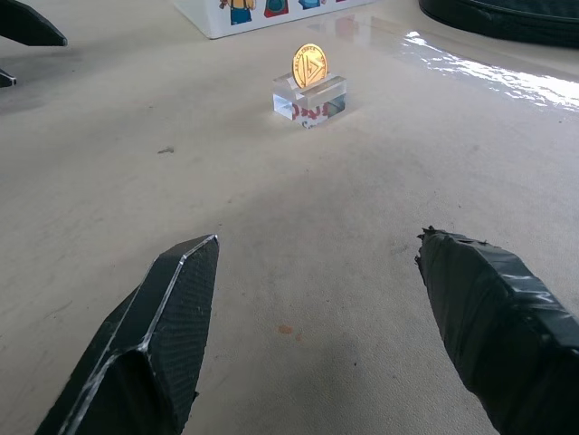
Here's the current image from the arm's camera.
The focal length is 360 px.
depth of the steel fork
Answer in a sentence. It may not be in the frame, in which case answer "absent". absent
For this image, is pixel <428, 280> less than 20 centimetres away from the camera? Yes or no? Yes.
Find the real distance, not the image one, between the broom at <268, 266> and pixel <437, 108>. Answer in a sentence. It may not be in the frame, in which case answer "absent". absent
What distance separates the gold coin from the camera? Answer in a sentence. It may not be in the frame, in which case answer "absent". The range from the camera to the gold coin is 19.3 centimetres.
What's the z-distance of pixel <297, 55> from the camera? Answer in a sentence. From the lens, pixel <297, 55> is about 18.6 centimetres away.
